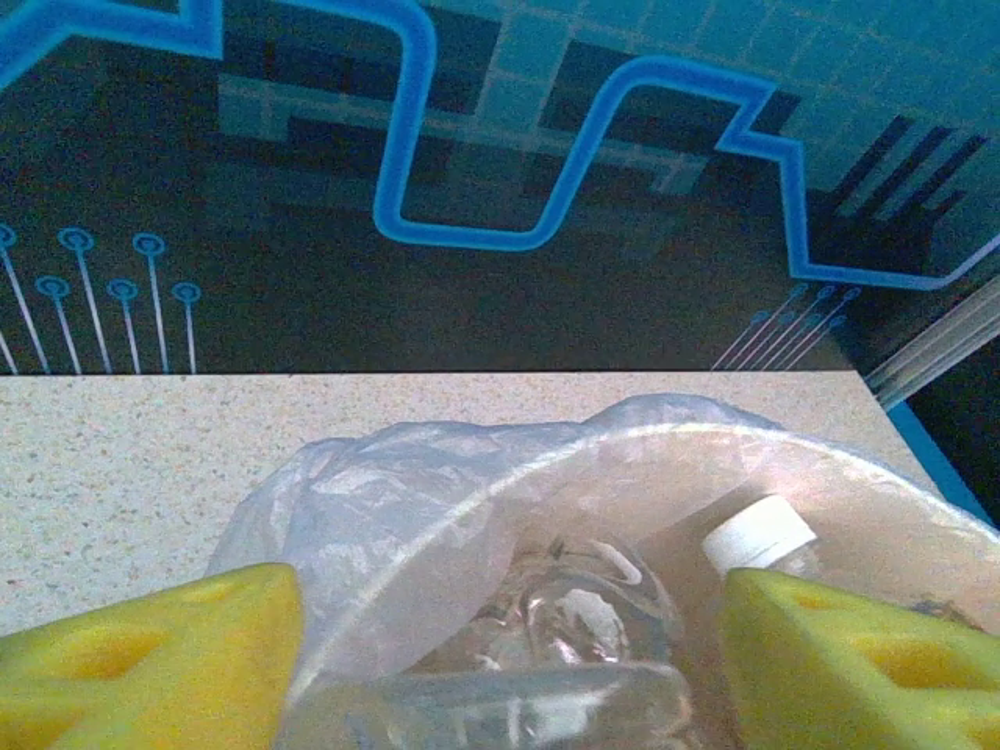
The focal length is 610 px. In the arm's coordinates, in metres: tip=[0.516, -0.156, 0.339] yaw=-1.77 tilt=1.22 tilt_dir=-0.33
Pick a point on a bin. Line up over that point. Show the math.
Bin: at (655, 447)
Spot straight below the gripper: below the image
Gap right in the image ~ 0.047 m
Gap up in the image ~ 0.053 m
Image right, in the arm's axes = (cos(yaw), sin(yaw)) = (cos(-1.77), sin(-1.77)) = (-0.198, -0.980)
Image up, in the arm's axes = (-sin(yaw), cos(yaw)) = (0.980, -0.198)
Move = gap right * image right + gap up * image up = 0.047 * (-0.198, -0.980) + 0.053 * (0.980, -0.198) = (0.043, -0.057) m
Target = tip + move = (0.516, -0.156) + (0.043, -0.057) = (0.559, -0.213) m
Length of the move = sqrt(0.043**2 + (-0.057)**2) = 0.071 m
Already lined up (within 0.02 m)? 0.071 >= 0.02, so no
